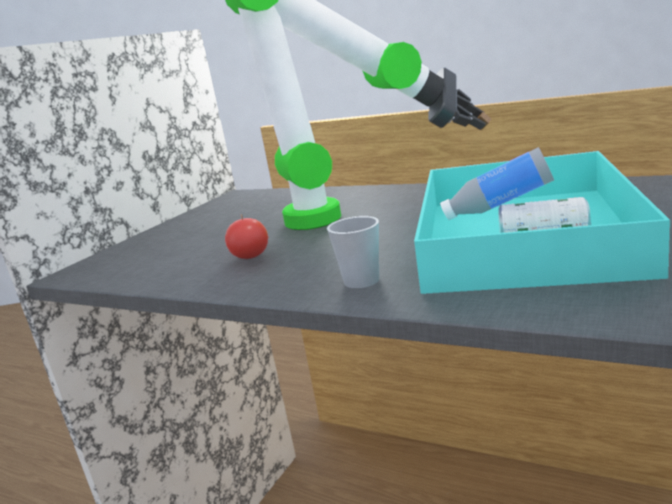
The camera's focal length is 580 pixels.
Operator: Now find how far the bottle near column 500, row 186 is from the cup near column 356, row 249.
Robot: 22.9 centimeters
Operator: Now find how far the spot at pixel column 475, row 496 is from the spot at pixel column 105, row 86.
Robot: 142.5 centimeters
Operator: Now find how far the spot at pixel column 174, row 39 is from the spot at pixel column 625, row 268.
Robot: 114.9 centimeters
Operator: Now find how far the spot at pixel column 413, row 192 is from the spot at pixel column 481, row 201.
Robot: 43.1 centimeters
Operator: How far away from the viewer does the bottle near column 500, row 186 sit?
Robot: 83.6 centimeters
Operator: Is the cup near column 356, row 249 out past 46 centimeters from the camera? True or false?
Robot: true
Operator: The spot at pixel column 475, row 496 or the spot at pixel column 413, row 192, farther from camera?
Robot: the spot at pixel column 475, row 496
